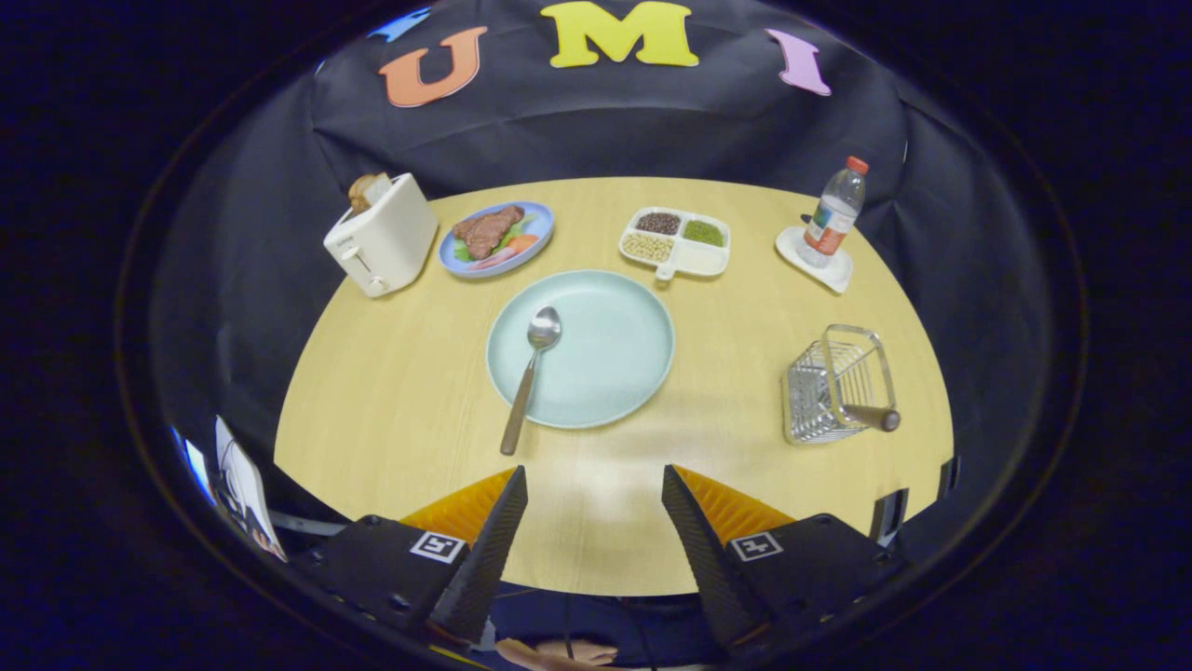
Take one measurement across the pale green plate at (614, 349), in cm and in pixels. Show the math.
True size ≈ 20.2 cm
Edges: (488, 366), (674, 332)
Size in pixels = √((674 − 488)² + (366 − 332)²) = 189 px
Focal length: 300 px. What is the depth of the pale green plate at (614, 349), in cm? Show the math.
Distance from the camera = focal length × true size / size in pixels = 300 × 20.2 / 189 = 32.1 cm
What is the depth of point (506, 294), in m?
0.392
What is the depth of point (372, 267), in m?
0.332
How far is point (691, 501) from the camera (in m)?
0.101
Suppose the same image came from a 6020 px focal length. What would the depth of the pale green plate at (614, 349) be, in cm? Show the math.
Distance from the camera = focal length × true size / size in pixels = 6020 × 20.2 / 189 = 643.4 cm
